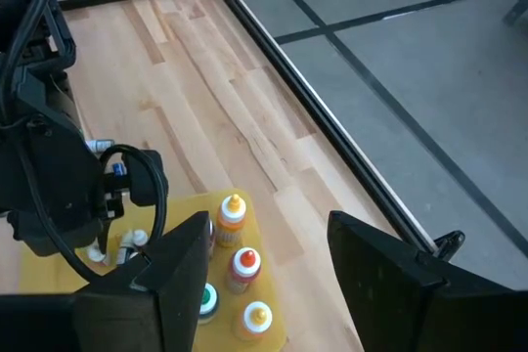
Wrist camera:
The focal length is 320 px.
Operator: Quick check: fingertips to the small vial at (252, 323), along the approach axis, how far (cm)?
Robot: Approximately 13.1 cm
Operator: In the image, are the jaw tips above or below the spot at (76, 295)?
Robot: Above
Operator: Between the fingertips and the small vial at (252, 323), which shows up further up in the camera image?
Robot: The fingertips
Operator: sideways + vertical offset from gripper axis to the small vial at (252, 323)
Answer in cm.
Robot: Left: 0.4 cm, down: 17.7 cm
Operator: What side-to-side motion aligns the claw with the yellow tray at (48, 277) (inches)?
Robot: Left: 9.8 in
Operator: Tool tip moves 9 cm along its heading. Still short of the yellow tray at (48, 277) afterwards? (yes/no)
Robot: Yes
